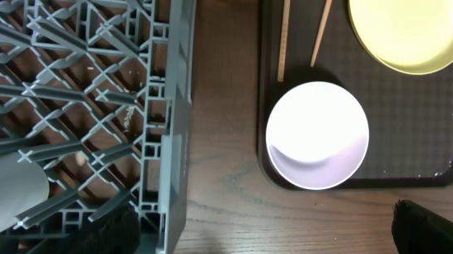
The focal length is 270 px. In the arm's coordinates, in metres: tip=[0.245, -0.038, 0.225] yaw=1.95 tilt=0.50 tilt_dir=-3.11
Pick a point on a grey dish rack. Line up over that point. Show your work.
Grey dish rack: pixel (70, 20)
Where the gripper would land: (225, 151)
Gap right in the image ≈ -0.167 m
Gap up in the image ≈ 0.143 m
Image right, in the arm's axes = (cos(yaw), sin(yaw)) = (cos(1.95), sin(1.95)) = (-0.370, 0.929)
Image up, in the arm's axes = (-sin(yaw), cos(yaw)) = (-0.929, -0.370)
Move = gap right × image right + gap up × image up = -0.167 × (-0.370, 0.929) + 0.143 × (-0.929, -0.370) = (-0.071, -0.208) m
Goal = tip + move = (0.245, -0.038) + (-0.071, -0.208) = (0.174, -0.246) m
Length of the move = √((-0.071)² + (-0.208)²) = 0.220 m
Lined up before the move (within 0.02 m)? 0.220 ≥ 0.02, so no
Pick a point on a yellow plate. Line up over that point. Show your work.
Yellow plate: pixel (412, 10)
Where the gripper would land: (225, 151)
Gap right in the image ≈ 0.248 m
Gap up in the image ≈ 0.191 m
Image right, in the arm's axes = (cos(yaw), sin(yaw)) = (cos(1.95), sin(1.95)) = (-0.370, 0.929)
Image up, in the arm's axes = (-sin(yaw), cos(yaw)) = (-0.929, -0.370)
Move = gap right × image right + gap up × image up = 0.248 × (-0.370, 0.929) + 0.191 × (-0.929, -0.370) = (-0.269, 0.160) m
Goal = tip + move = (0.245, -0.038) + (-0.269, 0.160) = (-0.024, 0.122) m
Length of the move = √((-0.269)² + 0.160²) = 0.313 m
Lined up before the move (within 0.02 m)? 0.313 ≥ 0.02, so no
